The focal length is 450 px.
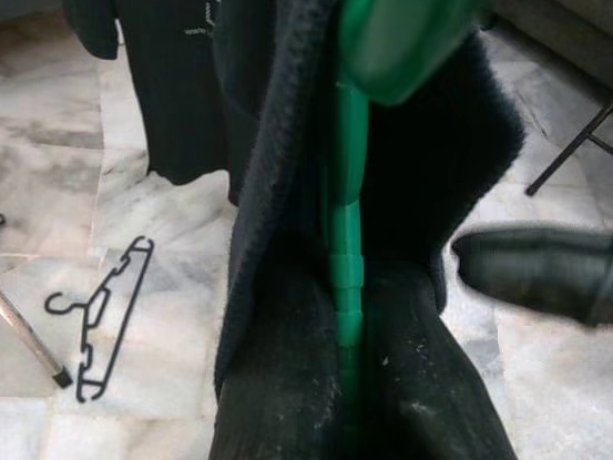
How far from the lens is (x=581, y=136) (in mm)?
1058

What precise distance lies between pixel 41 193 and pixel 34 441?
1.881 ft

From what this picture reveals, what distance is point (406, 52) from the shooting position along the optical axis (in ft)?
0.236

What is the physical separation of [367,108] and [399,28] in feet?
0.044

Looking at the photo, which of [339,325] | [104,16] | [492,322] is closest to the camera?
[339,325]

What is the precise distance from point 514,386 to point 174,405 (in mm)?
656

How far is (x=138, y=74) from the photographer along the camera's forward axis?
29.16 inches

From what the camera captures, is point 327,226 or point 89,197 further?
point 89,197

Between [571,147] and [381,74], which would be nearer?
[381,74]

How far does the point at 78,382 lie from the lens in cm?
82.6

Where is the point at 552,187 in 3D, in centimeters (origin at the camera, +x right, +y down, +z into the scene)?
(64.9, -11.1, 118.1)

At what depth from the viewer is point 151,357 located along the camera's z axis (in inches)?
33.81

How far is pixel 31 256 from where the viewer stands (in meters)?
0.971

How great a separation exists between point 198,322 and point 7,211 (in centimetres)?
55.3

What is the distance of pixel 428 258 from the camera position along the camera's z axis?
90mm

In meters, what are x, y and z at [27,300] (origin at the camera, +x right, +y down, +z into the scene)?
(-0.581, 0.148, 0.912)

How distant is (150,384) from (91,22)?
624 millimetres

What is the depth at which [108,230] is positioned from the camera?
39.99 inches

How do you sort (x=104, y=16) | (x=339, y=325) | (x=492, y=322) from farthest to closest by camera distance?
1. (x=492, y=322)
2. (x=104, y=16)
3. (x=339, y=325)

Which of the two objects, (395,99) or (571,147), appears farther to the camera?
(571,147)

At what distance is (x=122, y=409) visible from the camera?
31.73 inches

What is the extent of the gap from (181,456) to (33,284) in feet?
1.592

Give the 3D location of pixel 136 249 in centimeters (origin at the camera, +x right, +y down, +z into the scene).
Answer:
(-37.9, 4.5, 98.9)
